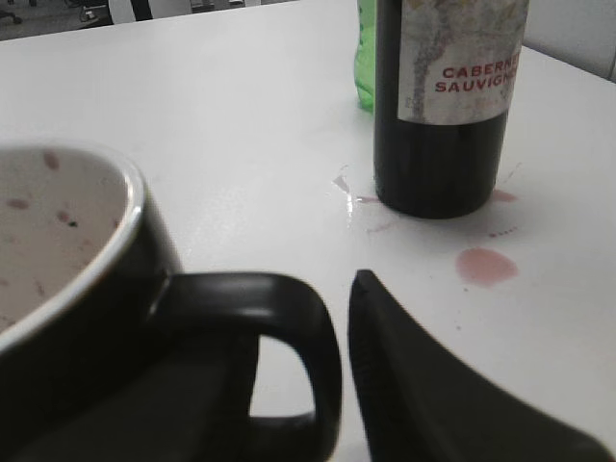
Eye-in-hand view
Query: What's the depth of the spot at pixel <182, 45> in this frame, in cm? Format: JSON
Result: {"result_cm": 50.0}
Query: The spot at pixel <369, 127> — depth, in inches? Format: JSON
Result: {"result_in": 12.0}
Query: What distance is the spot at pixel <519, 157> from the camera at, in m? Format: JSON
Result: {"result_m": 0.260}
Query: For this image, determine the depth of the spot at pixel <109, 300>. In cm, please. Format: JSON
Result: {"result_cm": 7.4}
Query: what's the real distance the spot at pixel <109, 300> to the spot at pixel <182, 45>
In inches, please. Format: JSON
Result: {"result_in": 18.8}
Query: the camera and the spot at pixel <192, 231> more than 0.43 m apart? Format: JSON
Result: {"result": false}
